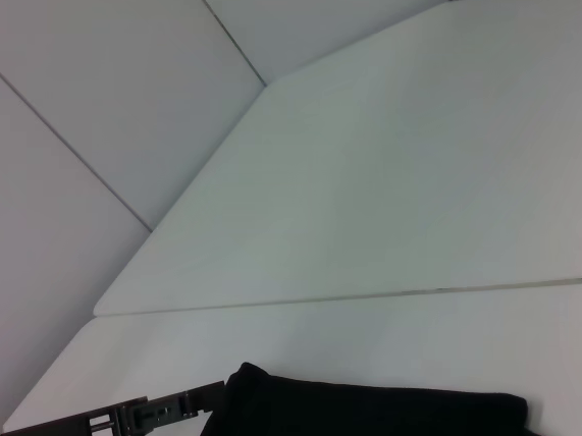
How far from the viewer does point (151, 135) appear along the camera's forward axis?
1061mm

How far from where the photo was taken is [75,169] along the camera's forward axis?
96.9 cm

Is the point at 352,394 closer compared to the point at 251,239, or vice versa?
the point at 352,394

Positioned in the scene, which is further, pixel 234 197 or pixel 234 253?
pixel 234 197

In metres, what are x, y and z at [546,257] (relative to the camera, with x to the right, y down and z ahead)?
(0.184, 0.028, 0.447)

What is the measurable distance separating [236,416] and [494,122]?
378mm

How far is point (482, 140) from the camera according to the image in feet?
2.023

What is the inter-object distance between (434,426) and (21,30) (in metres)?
0.824

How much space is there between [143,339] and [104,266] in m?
0.290

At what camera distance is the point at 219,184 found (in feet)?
3.257

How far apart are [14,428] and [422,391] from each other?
22.78 inches

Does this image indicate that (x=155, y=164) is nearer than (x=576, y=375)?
No

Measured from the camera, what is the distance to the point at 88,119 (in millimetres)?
984

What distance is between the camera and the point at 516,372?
1.280ft

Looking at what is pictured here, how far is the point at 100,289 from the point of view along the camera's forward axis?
99.1 cm

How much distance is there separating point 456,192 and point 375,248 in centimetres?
9.1

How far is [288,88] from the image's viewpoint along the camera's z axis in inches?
45.22

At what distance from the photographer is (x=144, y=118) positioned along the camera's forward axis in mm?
1053

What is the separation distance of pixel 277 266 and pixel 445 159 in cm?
21.2

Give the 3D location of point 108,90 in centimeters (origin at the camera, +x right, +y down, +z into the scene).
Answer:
(-29.6, -20.8, 101.0)

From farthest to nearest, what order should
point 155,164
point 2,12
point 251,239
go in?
point 155,164 → point 2,12 → point 251,239

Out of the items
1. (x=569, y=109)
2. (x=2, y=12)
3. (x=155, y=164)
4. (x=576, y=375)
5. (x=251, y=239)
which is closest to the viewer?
(x=576, y=375)

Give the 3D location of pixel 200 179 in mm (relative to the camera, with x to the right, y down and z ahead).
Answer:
(-158, -67, 1075)
